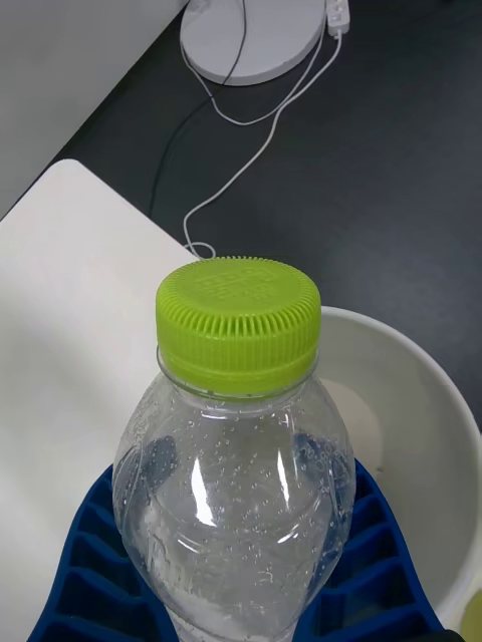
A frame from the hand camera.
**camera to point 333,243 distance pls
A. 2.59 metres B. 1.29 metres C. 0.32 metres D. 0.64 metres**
B.

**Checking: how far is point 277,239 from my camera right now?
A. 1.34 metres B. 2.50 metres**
A.

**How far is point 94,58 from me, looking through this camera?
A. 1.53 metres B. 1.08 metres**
A.

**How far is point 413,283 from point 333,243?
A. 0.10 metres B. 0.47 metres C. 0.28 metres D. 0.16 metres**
C.

